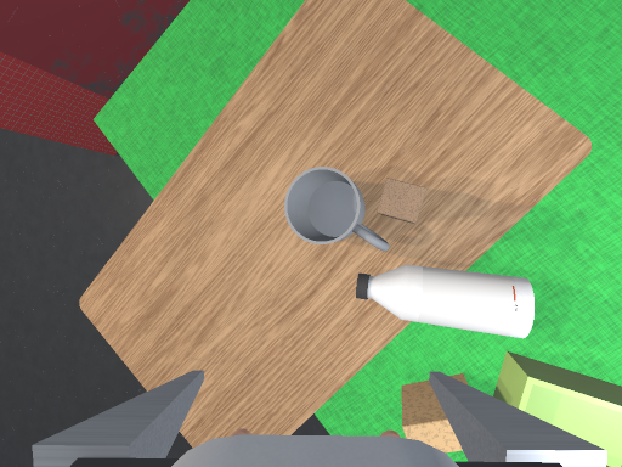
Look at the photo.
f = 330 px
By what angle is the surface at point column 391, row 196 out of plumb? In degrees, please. 90
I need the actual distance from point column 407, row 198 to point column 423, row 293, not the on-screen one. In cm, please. 10.2
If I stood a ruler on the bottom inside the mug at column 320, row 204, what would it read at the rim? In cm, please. 7.6
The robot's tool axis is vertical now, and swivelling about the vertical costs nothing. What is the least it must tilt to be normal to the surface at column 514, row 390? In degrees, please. 90
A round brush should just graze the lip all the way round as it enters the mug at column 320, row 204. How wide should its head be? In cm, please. 7.6
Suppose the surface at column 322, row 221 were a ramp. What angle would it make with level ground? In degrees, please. 0
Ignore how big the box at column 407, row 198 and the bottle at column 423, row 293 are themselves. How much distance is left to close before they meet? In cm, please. 4.7
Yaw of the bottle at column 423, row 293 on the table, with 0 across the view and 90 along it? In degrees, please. 5
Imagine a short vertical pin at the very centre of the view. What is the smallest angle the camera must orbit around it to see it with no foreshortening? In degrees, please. 75
